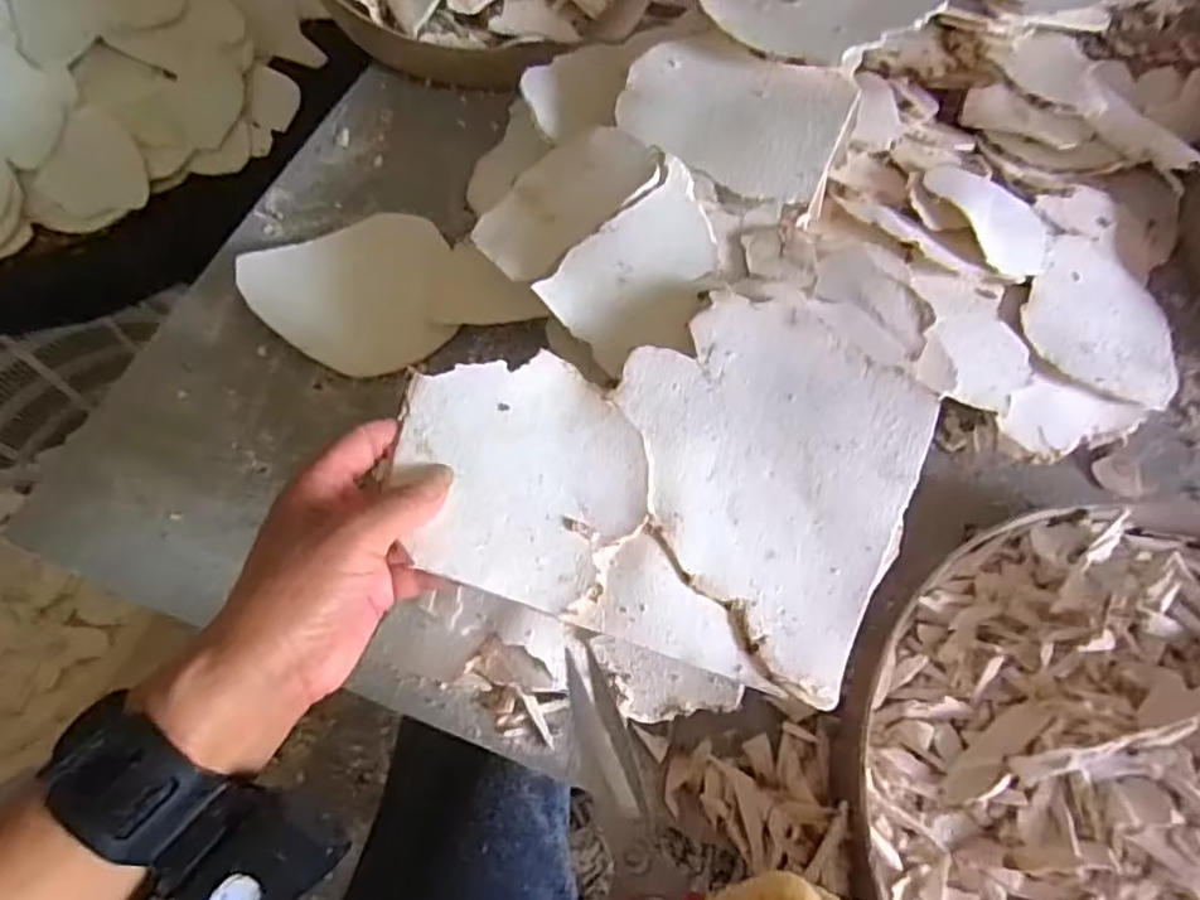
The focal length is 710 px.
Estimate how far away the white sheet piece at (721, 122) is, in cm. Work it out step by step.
Edges: (617, 101), (838, 144)
True size: about 14.3 cm
Size in the image = sqrt((838 - 617)^2 + (144 - 101)^2) = 225 px
Depth = focal length * true size / size in the image = 710 * 14.3 / 225 = 45.1 cm
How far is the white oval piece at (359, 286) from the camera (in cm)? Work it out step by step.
Edges: (235, 283), (438, 283)
True size: about 13.6 cm
Size in the image = 438 - 235 = 203 px
Depth = focal length * true size / size in the image = 710 * 13.6 / 203 = 47.6 cm
